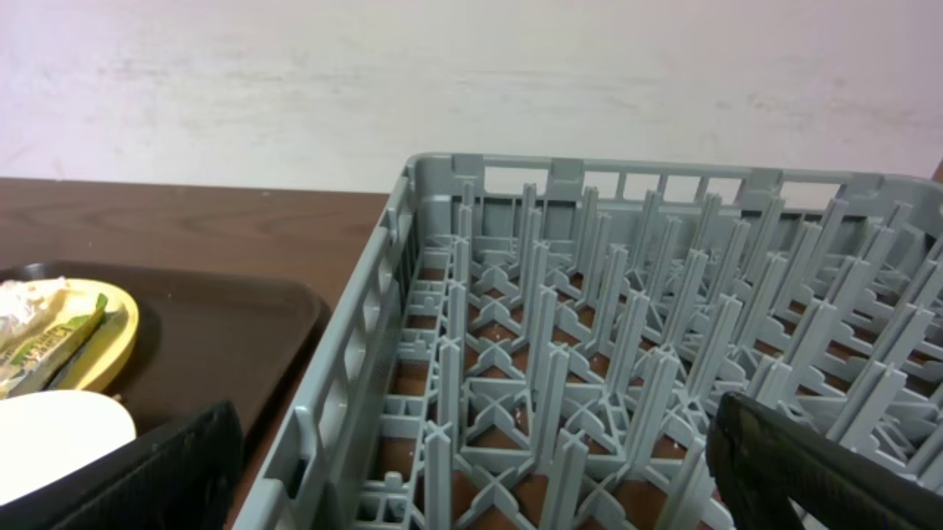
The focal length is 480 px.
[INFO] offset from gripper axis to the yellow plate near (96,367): Left: 248 mm and down: 123 mm.
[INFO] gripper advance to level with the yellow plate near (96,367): 185 mm.
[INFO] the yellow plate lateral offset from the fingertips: Left: 248 mm.
